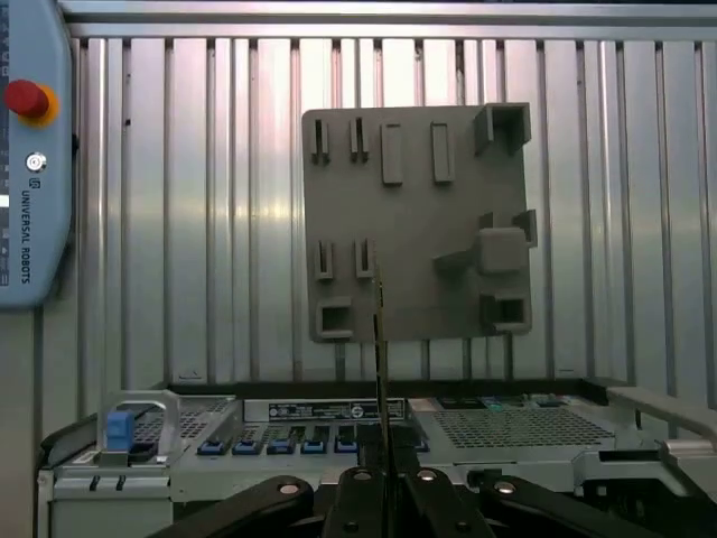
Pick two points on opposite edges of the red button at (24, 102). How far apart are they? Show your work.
True size ≈ 2.9 cm
Endpoints: (18, 115), (34, 84)
Size in pixels = sqrt((34 - 18)^2 + (115 - 84)^2) = 35 px
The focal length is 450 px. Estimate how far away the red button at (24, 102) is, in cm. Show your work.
Depth = focal length * true size / size in pixels = 450 * 2.9 / 35 = 37.3 cm
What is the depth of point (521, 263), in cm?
27.4
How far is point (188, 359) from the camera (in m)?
0.408
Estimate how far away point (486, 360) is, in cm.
41.6
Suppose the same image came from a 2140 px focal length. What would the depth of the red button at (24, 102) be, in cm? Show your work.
Depth = focal length * true size / size in pixels = 2140 * 2.9 / 35 = 177.3 cm
